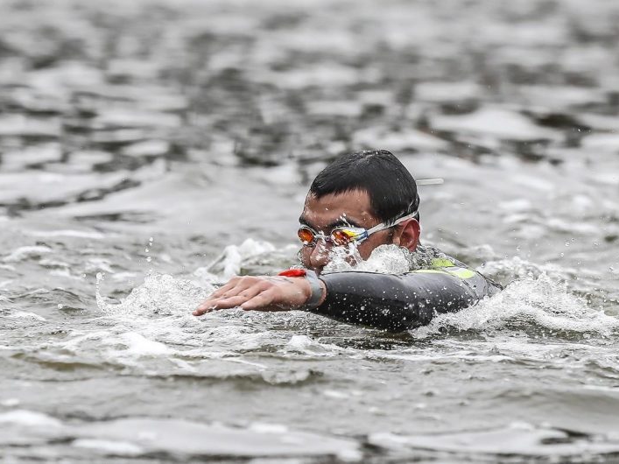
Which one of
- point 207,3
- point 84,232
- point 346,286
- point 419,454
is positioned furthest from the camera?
point 207,3

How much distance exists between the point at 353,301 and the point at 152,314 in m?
2.52

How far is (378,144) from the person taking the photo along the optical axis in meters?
25.9

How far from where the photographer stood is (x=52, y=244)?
16361 millimetres

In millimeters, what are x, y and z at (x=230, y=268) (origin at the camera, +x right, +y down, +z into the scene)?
(-565, 260, 15461)

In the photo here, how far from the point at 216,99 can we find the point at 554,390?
23034mm

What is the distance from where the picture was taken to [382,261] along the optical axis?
11.3 m

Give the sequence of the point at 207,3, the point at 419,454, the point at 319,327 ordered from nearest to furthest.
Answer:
1. the point at 419,454
2. the point at 319,327
3. the point at 207,3

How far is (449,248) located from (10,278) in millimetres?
4633

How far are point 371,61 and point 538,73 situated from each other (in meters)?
3.32

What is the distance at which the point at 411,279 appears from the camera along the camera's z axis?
33.1 feet

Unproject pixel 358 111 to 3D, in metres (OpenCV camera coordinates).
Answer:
(0.68, -1.68, 30.14)

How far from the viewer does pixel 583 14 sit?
53058 mm

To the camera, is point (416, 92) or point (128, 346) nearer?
point (128, 346)

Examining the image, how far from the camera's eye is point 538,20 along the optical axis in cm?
5031

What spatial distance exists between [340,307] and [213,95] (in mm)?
23341

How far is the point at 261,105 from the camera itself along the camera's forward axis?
3119cm

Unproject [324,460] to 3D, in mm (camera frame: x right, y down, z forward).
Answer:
(53, 818, 7711)

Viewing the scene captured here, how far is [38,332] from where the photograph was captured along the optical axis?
10.8 m

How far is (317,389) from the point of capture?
9148 mm

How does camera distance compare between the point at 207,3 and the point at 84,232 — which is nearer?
the point at 84,232

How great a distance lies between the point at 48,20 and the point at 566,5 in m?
16.0

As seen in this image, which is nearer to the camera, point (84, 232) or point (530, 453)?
point (530, 453)
